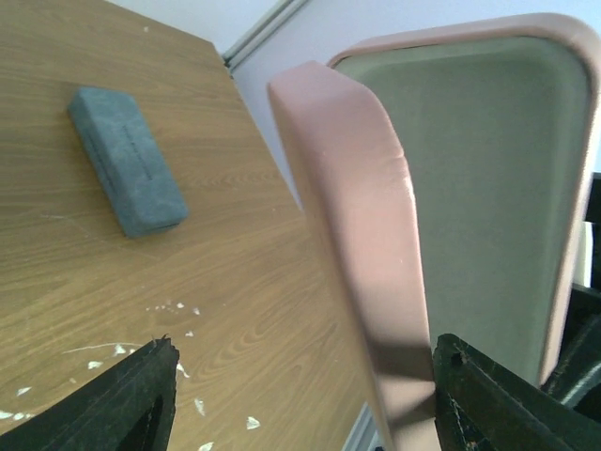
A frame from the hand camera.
**I'd like to know which is nearer the camera: the spot at (413, 163) or the spot at (97, 125). Tell me briefly.**
That would be the spot at (413, 163).

**Is the spot at (560, 78) more than 53 mm from where the picture was taken? Answer yes or no.**
Yes.

**How far from the spot at (19, 304) is the spot at (413, 163)? Tell me briefly.**
I'd say 306 mm.

**Estimate how far the spot at (547, 218) lies from the spot at (577, 187) in the physical scene. Tell me briefly.**
Just about 10 mm.

**If I'm looking through this camera, how far away is the spot at (547, 218)? Tell me briefly.**
I'd estimate 92 mm.

**Please determine whether the spot at (19, 304) is closer to the camera than the spot at (61, 105). Answer yes or no.**
Yes.

